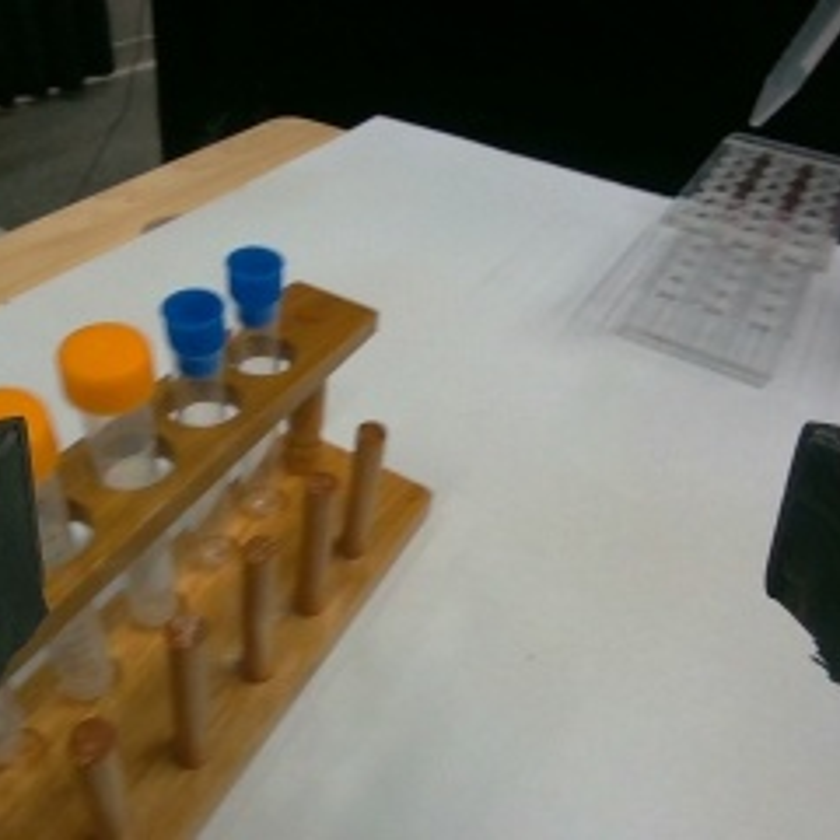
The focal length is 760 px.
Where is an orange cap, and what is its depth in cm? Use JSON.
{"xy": [103, 351], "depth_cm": 16.8}
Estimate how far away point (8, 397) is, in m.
0.150
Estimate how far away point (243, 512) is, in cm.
28.2
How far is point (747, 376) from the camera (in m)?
0.399
